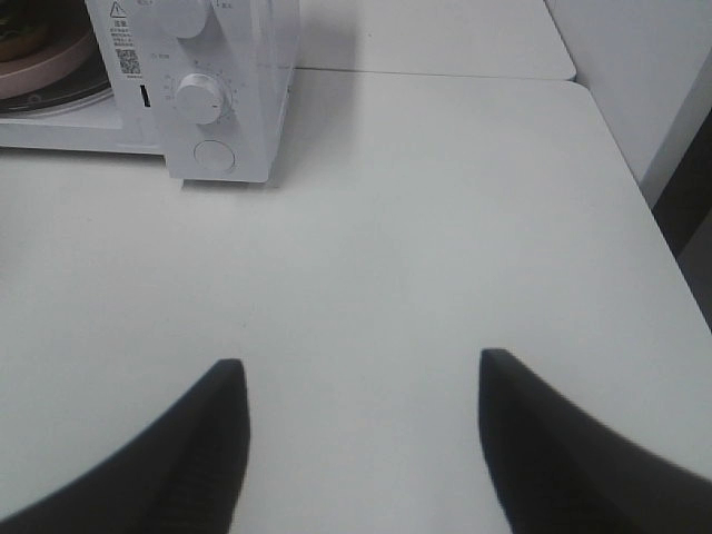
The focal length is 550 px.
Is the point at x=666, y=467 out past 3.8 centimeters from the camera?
Yep.

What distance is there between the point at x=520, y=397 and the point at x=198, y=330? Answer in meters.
Approx. 0.364 meters.

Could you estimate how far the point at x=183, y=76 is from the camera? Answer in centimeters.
Approx. 44.3 centimeters.

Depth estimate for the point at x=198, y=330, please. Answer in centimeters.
Approx. 43.1 centimeters.

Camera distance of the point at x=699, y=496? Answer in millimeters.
Approx. 66 millimeters.

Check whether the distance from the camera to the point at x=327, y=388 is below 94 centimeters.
Yep.

